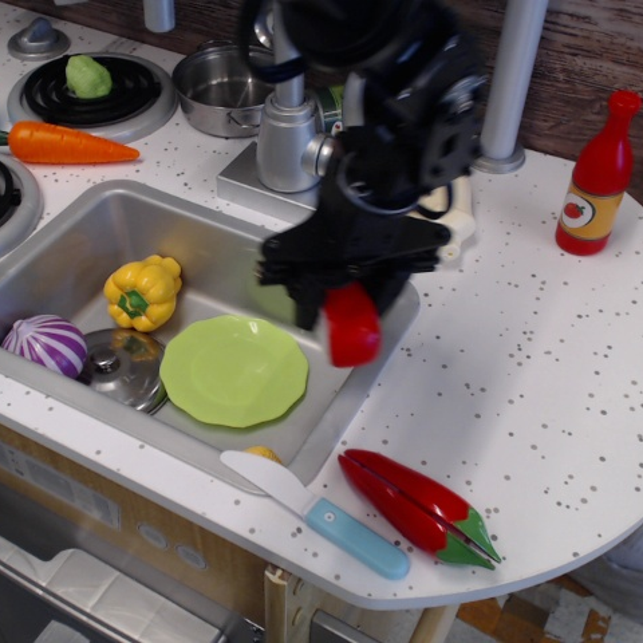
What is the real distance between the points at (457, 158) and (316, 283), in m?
0.100
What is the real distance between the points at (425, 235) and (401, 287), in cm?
3.1
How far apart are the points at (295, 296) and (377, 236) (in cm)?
5.8
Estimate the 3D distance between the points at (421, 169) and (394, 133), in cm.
1.9
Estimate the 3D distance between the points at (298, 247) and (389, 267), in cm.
5.6
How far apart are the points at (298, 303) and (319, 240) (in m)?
0.038
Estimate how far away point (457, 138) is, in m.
0.333
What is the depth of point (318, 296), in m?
0.424
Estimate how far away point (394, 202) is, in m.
0.366
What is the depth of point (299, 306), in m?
0.429
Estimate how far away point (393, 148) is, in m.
0.343
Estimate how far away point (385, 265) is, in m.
0.430
